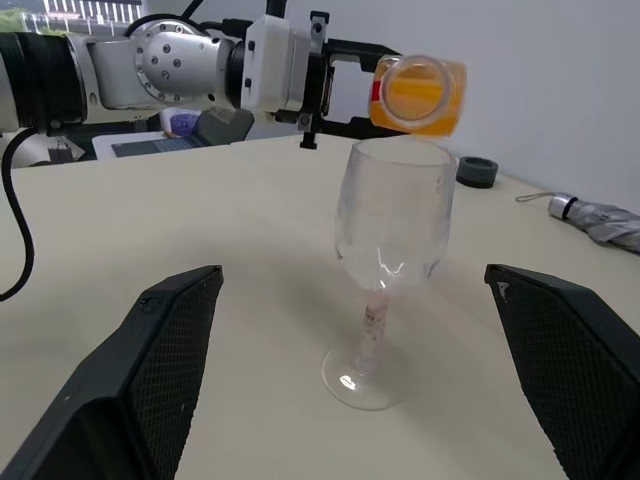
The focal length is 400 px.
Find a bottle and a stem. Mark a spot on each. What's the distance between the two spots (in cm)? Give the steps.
Bottle: at (416, 89), depth ≈ 23.2 cm
Stem: at (374, 317), depth ≈ 26.2 cm
Difference in the image plane ≈ 14.1 cm
Depth difference = 26.2 - 23.2 = 3.0 cm
Total distance = √(difference in the image plane² + depth difference²) = √(14.1² + 3.0²) = 14.4 cm
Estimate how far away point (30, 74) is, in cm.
24.6
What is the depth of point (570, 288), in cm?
7.7
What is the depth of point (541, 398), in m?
0.079
